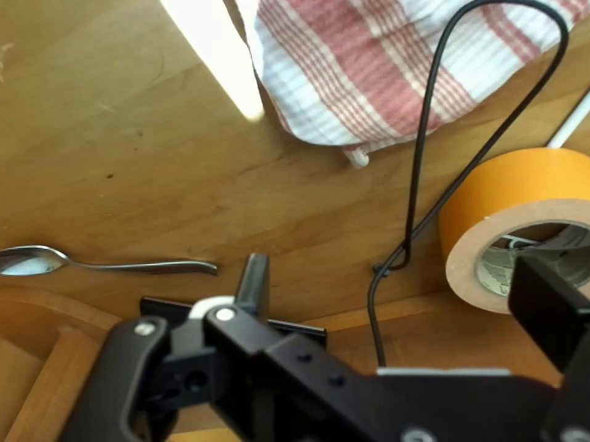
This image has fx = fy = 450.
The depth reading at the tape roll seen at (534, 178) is 27.0 cm.
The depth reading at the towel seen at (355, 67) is 23.4 cm.
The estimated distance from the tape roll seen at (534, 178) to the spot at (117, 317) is 43.2 cm.
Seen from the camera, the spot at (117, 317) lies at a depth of 50.1 cm.
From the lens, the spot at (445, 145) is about 30.1 cm away.
